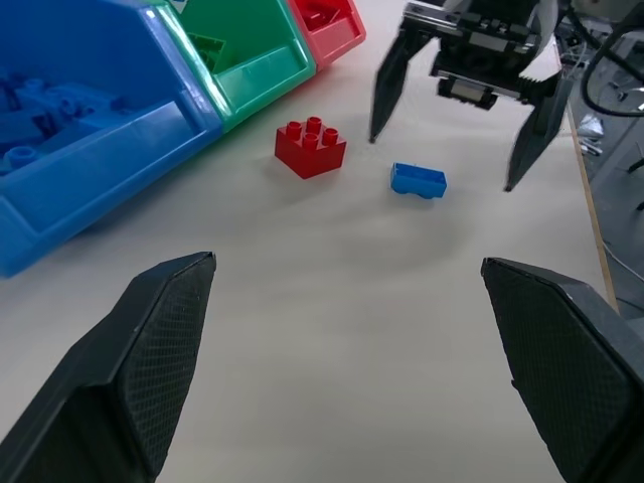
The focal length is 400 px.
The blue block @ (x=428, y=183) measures 17 millimeters across.
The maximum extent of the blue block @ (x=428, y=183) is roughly 31 millimeters.
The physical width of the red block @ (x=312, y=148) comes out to 39 millimeters.
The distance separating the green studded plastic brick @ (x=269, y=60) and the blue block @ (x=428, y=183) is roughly 126 millimeters.
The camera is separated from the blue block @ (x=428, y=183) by 226 millimeters.
